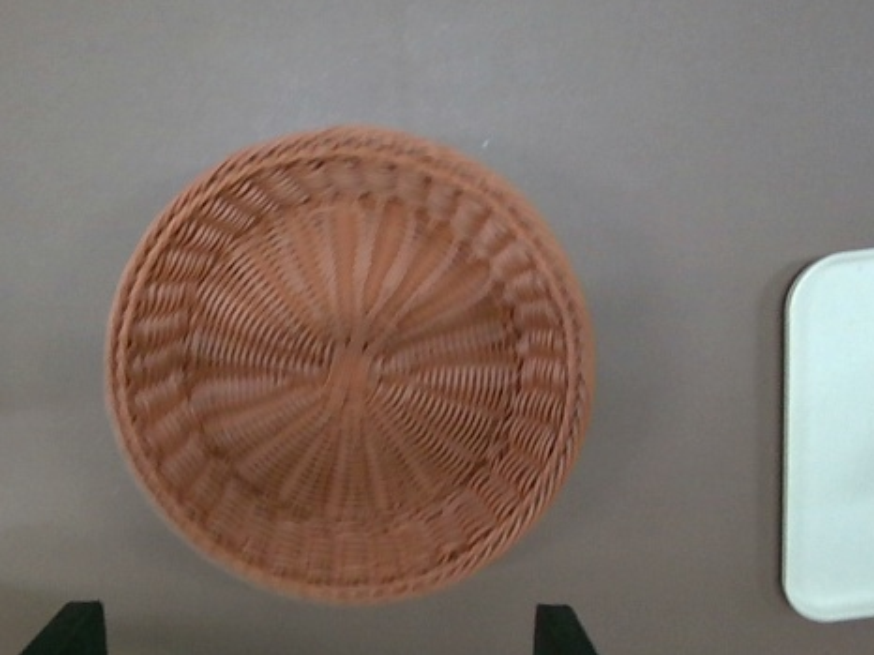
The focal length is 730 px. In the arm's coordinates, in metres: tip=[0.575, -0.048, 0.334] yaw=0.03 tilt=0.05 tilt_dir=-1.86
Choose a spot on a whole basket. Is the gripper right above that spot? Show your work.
Whole basket: at (347, 365)
Going straight down, the gripper lands at: (366, 357)
Offset right in the image ~ -0.012 m
Offset up in the image ~ -0.005 m
Image right, in the arm's axes = (cos(yaw), sin(yaw)) = (cos(0.03), sin(0.03)) = (1.000, 0.030)
Image up, in the arm's axes = (-sin(yaw), cos(yaw)) = (-0.030, 1.000)
Move = offset right * image right + offset up * image up = -0.012 * (1.000, 0.030) + (-0.005) * (-0.030, 1.000) = (-0.012, -0.005) m
Target = tip + move = (0.575, -0.048) + (-0.012, -0.005) = (0.563, -0.053) m
Distance to move = sqrt((-0.012)**2 + (-0.005)**2) = 0.013 m
Lined up (within 0.02 m)? 0.013 < 0.02, so yes
